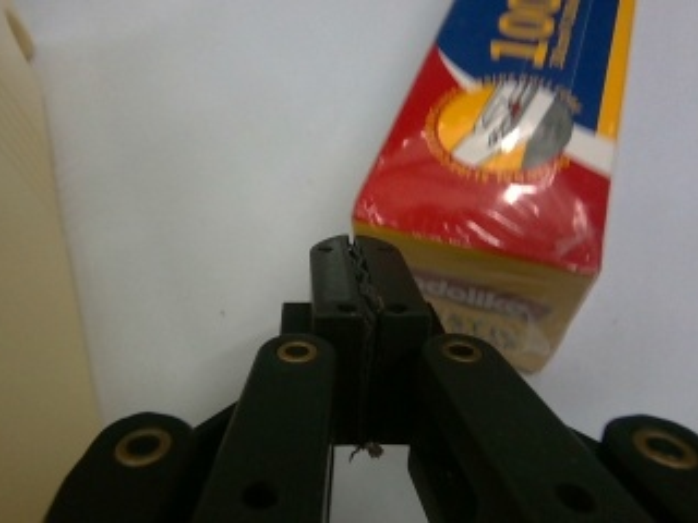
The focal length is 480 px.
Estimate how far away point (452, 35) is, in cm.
13.7
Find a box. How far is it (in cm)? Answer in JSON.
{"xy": [485, 190], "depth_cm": 10.8}
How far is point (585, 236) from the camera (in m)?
0.098
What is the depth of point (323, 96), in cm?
21.8
